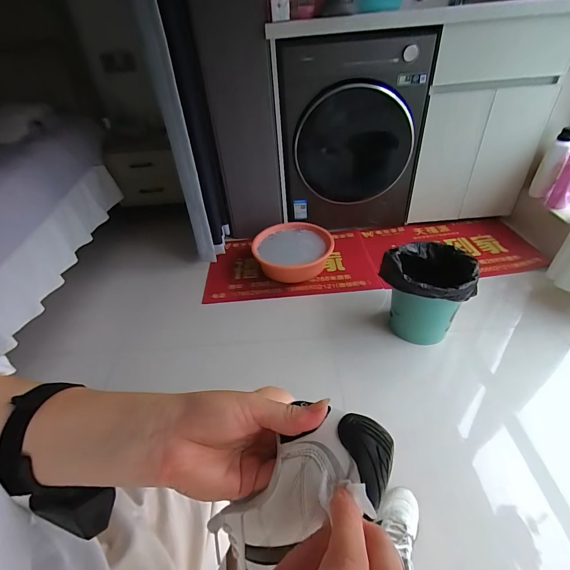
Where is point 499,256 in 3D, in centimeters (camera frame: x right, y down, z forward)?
(102.3, -13.7, 156.1)

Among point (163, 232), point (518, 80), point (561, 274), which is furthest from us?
point (163, 232)

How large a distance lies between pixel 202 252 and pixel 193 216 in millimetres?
209

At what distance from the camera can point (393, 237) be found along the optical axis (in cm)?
182.7

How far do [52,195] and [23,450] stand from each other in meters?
1.642

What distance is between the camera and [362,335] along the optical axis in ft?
4.225

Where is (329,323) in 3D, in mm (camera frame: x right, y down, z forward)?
(184, 156, 1340)

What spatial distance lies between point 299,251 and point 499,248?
102.0 cm

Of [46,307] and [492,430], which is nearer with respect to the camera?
[46,307]

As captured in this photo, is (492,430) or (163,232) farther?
(492,430)

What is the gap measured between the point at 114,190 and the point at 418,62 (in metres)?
1.614

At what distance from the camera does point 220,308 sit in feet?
4.699

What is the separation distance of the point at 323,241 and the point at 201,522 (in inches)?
51.16

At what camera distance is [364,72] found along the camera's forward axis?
1.436 meters

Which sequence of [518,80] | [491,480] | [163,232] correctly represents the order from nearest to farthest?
[518,80] < [163,232] < [491,480]

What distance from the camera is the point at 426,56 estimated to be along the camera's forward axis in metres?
1.416

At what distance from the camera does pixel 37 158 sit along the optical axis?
1505mm

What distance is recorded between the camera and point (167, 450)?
8.55 inches

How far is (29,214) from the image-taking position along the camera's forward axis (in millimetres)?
1451

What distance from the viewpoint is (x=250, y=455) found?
0.251m

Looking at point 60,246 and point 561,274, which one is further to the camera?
point 60,246

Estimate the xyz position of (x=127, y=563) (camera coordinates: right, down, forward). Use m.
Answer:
(-0.140, 0.247, 0.292)

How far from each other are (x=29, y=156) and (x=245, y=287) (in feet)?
3.748
